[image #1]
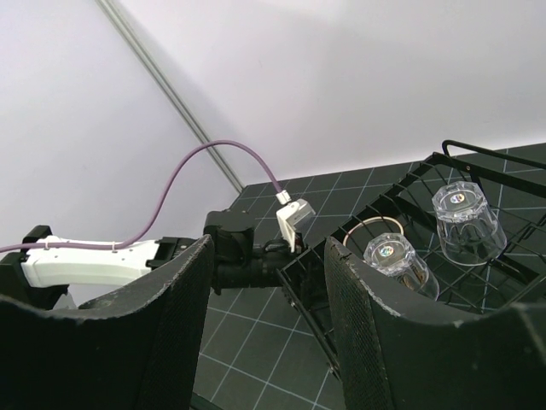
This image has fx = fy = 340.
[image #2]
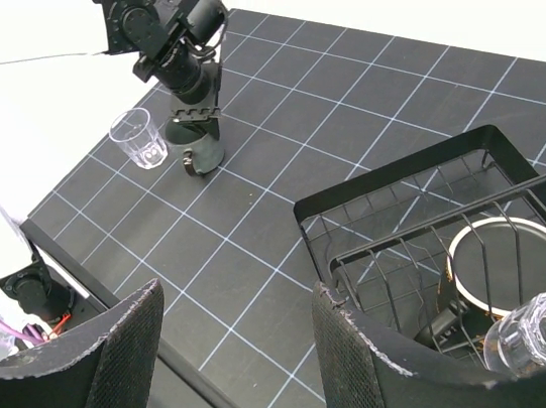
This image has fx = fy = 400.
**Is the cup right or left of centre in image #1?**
right

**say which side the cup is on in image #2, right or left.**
left

